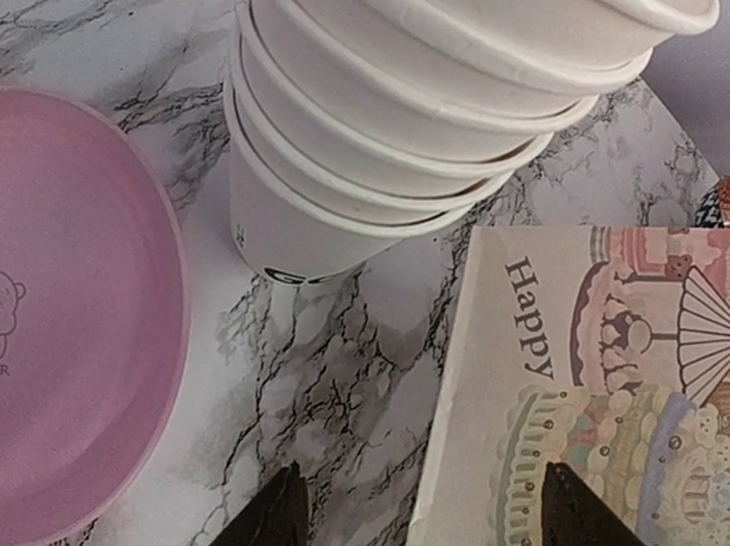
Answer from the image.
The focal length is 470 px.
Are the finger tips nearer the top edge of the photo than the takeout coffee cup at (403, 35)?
no
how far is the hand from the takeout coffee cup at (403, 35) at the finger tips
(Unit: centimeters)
8.9
